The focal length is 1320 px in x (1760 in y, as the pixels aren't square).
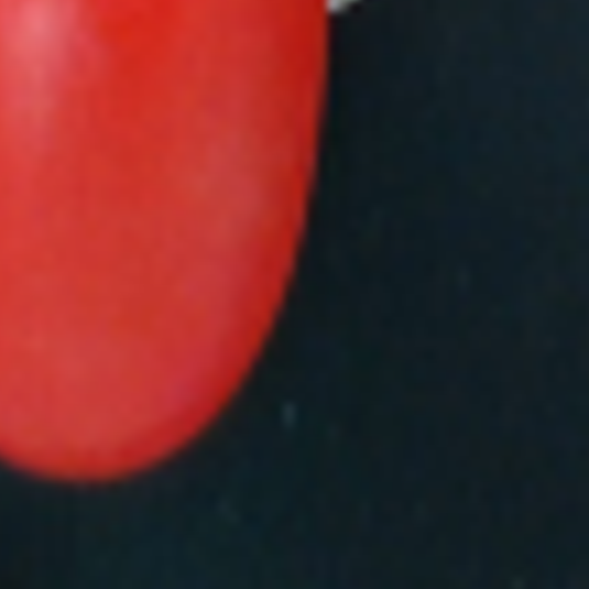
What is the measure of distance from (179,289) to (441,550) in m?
0.071

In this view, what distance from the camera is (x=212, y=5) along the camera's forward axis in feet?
0.363

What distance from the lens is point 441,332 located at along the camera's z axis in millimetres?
167

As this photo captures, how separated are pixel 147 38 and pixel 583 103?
0.222ft

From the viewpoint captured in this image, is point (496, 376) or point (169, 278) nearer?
point (169, 278)

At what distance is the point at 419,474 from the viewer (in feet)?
0.571

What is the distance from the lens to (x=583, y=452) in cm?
17.5

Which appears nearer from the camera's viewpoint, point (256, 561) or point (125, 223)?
point (125, 223)

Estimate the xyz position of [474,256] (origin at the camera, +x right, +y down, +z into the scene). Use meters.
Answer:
(0.022, -0.004, 0.164)

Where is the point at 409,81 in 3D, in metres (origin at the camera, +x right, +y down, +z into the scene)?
(0.013, -0.018, 0.155)

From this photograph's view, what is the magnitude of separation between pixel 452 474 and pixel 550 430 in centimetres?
1.3

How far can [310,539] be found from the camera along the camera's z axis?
6.93 inches

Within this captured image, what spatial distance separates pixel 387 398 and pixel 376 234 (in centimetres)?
1.7

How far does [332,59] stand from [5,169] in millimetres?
54

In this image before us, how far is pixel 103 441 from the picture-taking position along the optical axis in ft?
0.408

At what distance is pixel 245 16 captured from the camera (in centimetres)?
11.3

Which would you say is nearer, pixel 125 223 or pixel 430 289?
pixel 125 223

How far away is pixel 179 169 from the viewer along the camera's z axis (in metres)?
0.114

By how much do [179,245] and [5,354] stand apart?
0.018 meters

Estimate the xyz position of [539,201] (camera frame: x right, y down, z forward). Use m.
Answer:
(0.029, -0.008, 0.163)

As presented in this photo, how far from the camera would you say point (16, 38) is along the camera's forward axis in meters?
0.107
